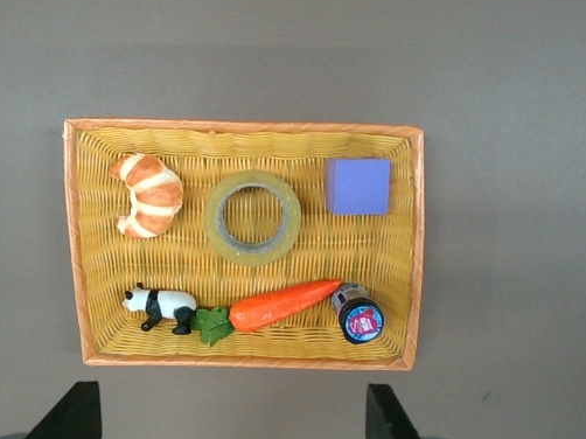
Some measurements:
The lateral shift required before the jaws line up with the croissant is 11.6cm to the left.
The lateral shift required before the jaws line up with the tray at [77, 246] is 20.0cm to the left.
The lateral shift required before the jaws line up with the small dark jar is 11.5cm to the right.
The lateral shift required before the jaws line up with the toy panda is 11.4cm to the left.
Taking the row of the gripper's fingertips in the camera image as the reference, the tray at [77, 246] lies above it.
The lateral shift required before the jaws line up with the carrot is 3.5cm to the right.
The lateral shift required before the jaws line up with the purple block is 11.7cm to the right.
